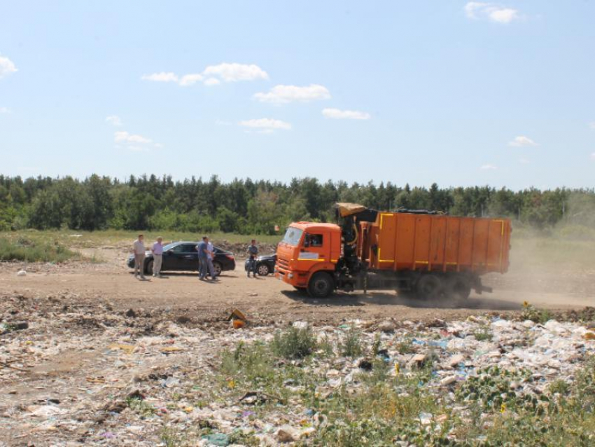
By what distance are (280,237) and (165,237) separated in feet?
30.5

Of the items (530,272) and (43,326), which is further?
(530,272)

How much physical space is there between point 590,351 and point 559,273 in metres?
19.5

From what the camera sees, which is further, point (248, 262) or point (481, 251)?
point (248, 262)

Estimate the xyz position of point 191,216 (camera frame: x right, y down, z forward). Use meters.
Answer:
(-10.71, -0.74, 64.69)

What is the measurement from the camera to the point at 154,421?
7895 millimetres

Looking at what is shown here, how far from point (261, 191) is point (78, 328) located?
64.8m

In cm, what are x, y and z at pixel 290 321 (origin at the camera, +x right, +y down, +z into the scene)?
(-18, 235, 1531)

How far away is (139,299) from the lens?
18.3 m

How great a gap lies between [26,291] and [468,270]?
1380cm

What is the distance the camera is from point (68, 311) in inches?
622

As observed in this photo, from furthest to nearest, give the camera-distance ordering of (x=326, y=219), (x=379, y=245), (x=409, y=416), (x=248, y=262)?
(x=326, y=219)
(x=248, y=262)
(x=379, y=245)
(x=409, y=416)

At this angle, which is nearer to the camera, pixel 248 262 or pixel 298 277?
pixel 298 277

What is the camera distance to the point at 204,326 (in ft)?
48.4

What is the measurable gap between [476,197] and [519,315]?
204 ft

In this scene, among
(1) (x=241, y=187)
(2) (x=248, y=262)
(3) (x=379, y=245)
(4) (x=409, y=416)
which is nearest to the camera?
(4) (x=409, y=416)

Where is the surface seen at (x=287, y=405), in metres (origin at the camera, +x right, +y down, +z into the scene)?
(-0.14, 2.46, 8.67)

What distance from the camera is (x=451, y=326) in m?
15.2

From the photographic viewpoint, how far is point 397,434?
6973mm

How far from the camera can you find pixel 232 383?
9477mm

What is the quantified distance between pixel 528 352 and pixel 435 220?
8957 mm

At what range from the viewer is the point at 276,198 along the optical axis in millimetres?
75062

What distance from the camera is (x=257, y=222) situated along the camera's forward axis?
63094 mm
